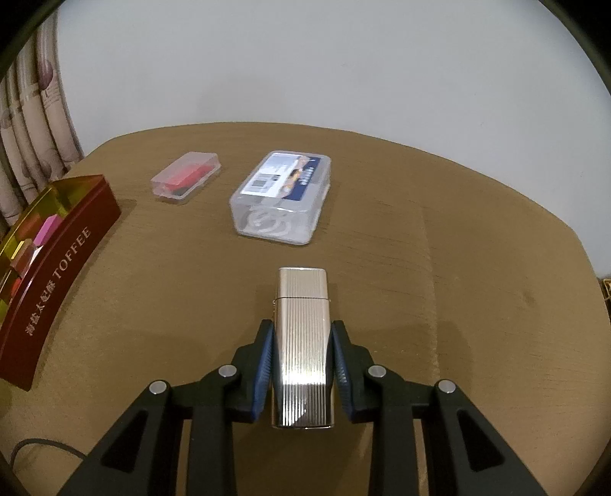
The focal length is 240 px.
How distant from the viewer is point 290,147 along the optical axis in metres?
0.262

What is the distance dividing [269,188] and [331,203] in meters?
0.059

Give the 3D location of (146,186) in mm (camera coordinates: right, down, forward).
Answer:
(-185, -84, 221)

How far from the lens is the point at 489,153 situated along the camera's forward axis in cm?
26.6

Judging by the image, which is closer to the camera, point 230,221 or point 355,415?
point 355,415

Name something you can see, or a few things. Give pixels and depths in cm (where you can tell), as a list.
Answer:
- ribbed silver lighter (302, 343): 10.1 cm
- tin (57, 263)
- clear box (280, 202)
- smaller clear case (186, 178)

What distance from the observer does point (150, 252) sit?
0.515ft

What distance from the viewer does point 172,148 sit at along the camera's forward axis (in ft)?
0.940

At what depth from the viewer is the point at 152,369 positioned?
0.102 meters

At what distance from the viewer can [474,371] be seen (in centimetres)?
10.0

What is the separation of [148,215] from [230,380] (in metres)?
0.188

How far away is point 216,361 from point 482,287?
181mm

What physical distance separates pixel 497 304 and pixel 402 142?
0.931 ft

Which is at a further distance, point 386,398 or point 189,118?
point 189,118

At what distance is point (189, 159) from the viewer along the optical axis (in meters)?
0.225

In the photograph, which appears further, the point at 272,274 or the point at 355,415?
the point at 272,274

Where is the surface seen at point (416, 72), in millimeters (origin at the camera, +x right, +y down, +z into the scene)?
(158, -264, 228)

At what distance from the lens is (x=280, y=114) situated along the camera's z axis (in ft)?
1.110
